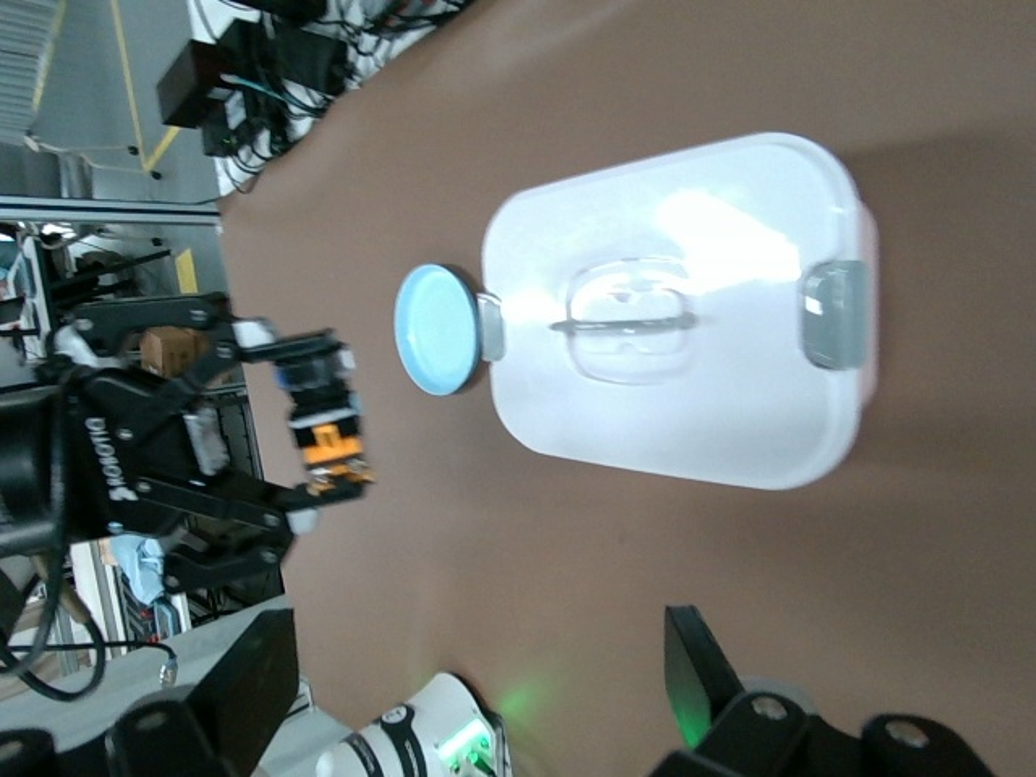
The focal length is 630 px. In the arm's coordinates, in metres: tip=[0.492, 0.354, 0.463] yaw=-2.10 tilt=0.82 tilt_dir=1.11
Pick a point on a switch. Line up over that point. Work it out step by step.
Switch: at (331, 434)
Spot straight below the gripper: (940, 395)
Offset right in the image ≈ -0.190 m
Offset up in the image ≈ 0.008 m (measured in the arm's xy plane; from this camera angle, the point appears below the landing spot)
Image right, in the arm's axes = (cos(yaw), sin(yaw)) = (cos(-2.10), sin(-2.10)) = (-0.505, -0.863)
Image up, in the arm's axes = (-sin(yaw), cos(yaw)) = (0.863, -0.505)
Move = offset right × image right + offset up × image up = -0.190 × (-0.505, -0.863) + 0.008 × (0.863, -0.505) = (0.103, 0.160) m
Target = tip + move = (0.492, 0.354) + (0.103, 0.160) = (0.595, 0.514) m
Distance to move = √(0.103² + 0.160²) = 0.190 m
Lined up before the move (within 0.02 m)? 0.190 ≥ 0.02, so no
